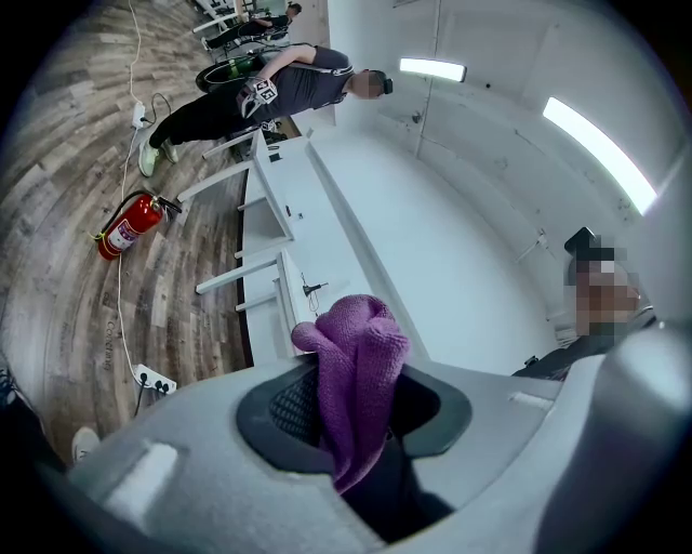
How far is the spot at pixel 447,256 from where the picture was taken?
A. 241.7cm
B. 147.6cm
B.
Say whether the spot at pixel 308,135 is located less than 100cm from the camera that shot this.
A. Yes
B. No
B.
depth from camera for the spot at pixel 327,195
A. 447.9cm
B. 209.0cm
B.
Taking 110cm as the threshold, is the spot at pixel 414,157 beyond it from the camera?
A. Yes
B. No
A.
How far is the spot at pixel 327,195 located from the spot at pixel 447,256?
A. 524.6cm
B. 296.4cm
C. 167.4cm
C.
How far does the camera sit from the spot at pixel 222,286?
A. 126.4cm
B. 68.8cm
A.
